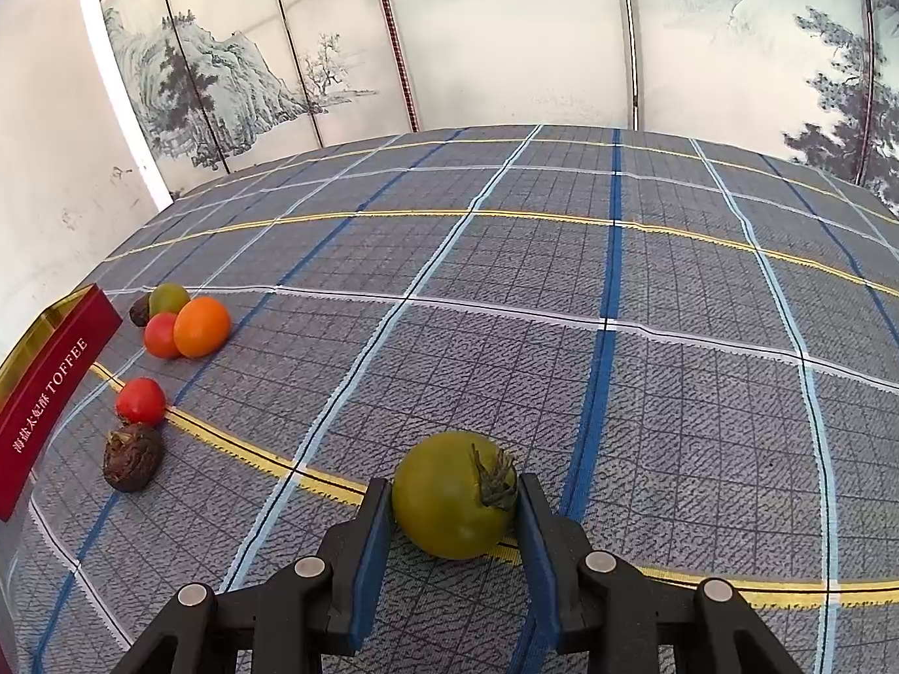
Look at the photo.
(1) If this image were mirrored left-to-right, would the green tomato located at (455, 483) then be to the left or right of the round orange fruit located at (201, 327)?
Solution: left
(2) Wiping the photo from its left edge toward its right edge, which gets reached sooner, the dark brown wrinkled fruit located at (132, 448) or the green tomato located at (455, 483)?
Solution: the dark brown wrinkled fruit
